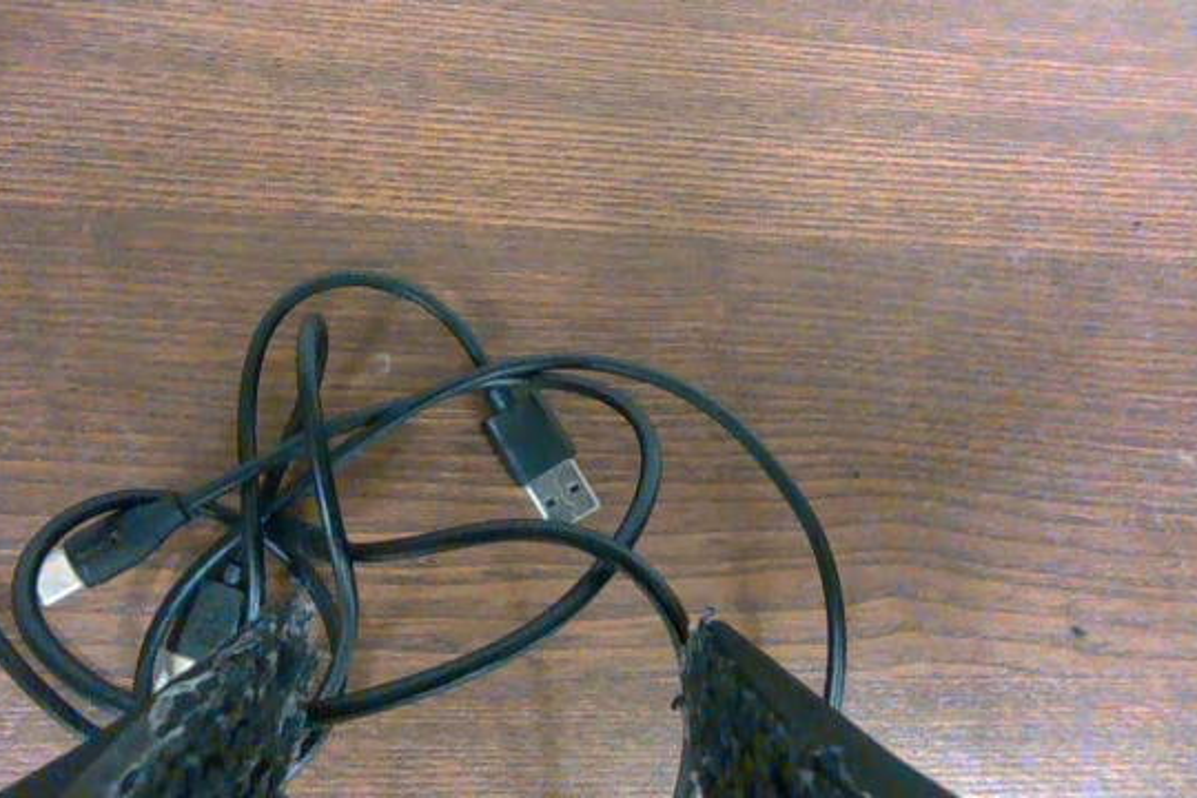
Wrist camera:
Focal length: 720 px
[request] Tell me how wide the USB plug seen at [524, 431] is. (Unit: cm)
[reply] 1.6 centimetres
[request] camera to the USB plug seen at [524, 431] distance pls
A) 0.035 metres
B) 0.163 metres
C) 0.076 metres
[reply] B) 0.163 metres
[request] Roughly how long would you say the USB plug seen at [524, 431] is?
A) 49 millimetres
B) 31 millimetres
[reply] B) 31 millimetres
